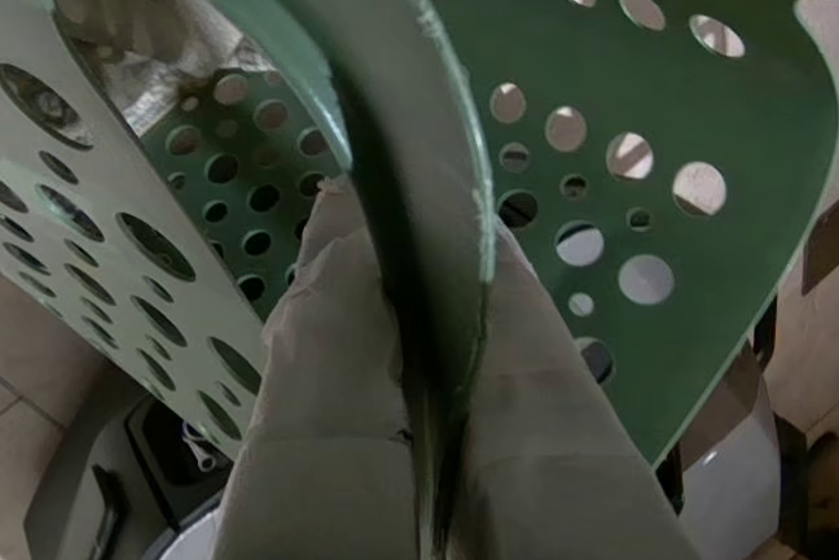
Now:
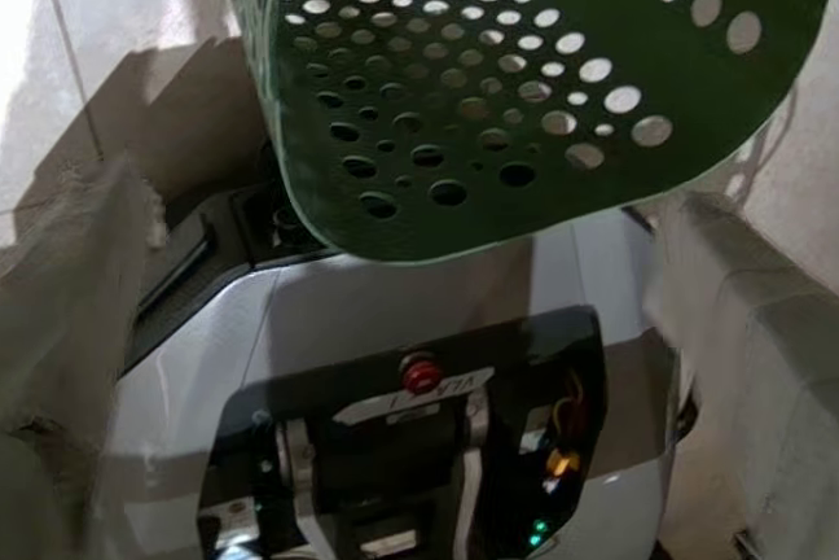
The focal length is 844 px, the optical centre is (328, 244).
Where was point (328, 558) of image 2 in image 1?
out of view
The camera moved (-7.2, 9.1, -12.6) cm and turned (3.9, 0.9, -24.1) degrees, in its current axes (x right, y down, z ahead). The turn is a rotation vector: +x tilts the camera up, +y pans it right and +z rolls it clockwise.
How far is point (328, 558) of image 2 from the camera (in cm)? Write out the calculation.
In image 1: out of view, so can't triangulate
Estimated depth ≈ 72.1 cm
